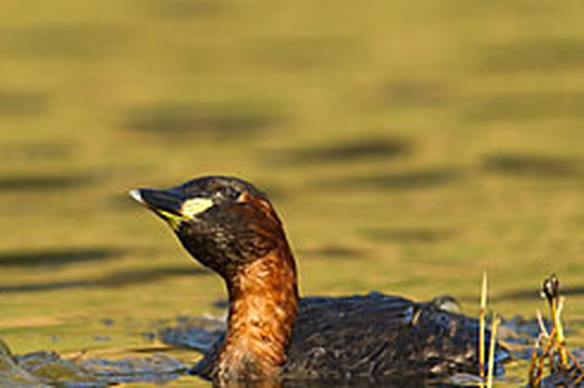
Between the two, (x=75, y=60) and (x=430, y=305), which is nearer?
(x=430, y=305)

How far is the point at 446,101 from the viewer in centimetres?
2267

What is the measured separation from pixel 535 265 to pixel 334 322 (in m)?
3.33

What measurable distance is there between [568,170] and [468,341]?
20.7 feet

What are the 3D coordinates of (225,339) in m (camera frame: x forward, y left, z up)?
(13.33, 0.35, -0.76)

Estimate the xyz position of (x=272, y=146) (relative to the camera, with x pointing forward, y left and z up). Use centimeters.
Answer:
(2100, 16, 39)

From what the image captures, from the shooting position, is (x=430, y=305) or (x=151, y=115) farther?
(x=151, y=115)

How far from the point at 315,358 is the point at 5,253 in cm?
416

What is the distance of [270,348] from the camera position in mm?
13233

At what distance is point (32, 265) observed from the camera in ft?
54.4

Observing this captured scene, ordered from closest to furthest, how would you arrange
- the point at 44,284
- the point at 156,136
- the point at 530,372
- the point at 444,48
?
the point at 530,372 → the point at 44,284 → the point at 156,136 → the point at 444,48

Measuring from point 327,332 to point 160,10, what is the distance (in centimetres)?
1557

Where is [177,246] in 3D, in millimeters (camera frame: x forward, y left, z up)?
(18064, 808, -370)

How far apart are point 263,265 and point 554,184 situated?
642 centimetres

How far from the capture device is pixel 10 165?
20205mm

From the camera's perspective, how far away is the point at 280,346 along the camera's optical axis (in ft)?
43.6

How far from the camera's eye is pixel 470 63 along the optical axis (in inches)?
973

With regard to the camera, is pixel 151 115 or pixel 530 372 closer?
pixel 530 372

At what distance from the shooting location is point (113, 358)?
543 inches

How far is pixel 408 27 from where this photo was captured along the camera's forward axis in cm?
2696

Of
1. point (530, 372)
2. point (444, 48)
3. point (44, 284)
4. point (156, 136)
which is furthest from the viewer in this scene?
point (444, 48)

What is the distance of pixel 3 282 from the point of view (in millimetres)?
16047

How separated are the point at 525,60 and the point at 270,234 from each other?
12.2 m
